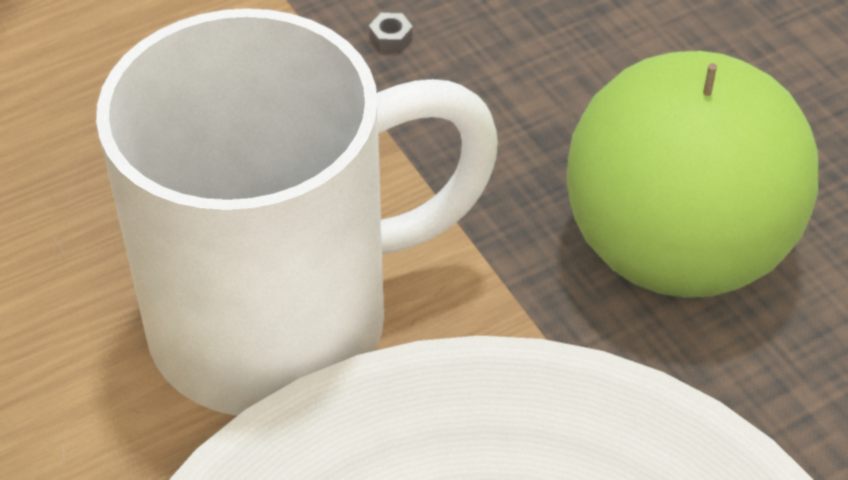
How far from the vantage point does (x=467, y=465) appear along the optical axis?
42.1 centimetres

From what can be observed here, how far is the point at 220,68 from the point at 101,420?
10.5 centimetres

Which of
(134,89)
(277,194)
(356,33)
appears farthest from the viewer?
(356,33)

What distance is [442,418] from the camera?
0.424 metres

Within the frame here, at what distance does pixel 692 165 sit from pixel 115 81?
15.4 centimetres

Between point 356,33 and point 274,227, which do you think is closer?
point 274,227

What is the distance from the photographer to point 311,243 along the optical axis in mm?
389

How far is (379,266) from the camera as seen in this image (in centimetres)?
43.4

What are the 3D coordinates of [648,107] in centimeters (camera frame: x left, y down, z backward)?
(-6.2, -3.7, -42.8)

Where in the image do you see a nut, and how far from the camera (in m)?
[387, 26], 0.539 m

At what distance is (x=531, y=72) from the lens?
52.8 centimetres

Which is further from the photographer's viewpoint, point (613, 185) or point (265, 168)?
point (265, 168)

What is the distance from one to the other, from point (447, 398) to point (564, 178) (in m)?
0.103

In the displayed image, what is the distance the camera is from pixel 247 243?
0.380 m

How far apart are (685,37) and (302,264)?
0.205 meters

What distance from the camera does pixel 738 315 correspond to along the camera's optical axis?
1.519ft

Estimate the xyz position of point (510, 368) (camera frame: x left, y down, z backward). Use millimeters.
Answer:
(-24, 35, -429)

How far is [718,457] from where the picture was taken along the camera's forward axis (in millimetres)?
412
